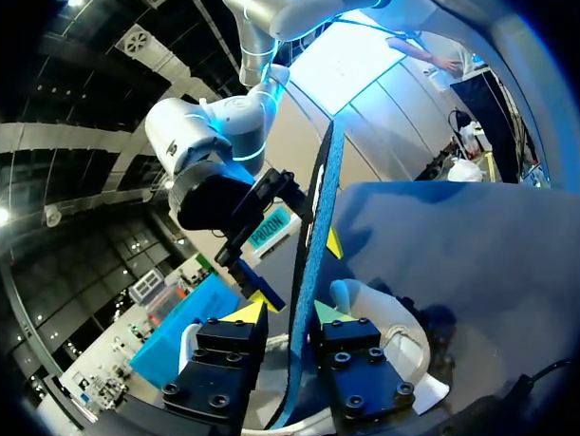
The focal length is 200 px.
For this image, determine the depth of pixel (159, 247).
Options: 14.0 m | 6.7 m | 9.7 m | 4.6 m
6.7 m
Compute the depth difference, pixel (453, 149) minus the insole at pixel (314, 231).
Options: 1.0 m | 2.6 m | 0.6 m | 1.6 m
1.6 m
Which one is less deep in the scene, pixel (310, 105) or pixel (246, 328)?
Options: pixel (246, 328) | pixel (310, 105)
pixel (246, 328)
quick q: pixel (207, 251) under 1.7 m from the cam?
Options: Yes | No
No
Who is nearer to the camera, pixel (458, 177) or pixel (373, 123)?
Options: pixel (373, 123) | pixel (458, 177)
pixel (458, 177)
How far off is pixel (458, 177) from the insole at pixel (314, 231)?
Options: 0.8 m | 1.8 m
1.8 m
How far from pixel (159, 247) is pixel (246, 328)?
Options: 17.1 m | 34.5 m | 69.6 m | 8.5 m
8.5 m
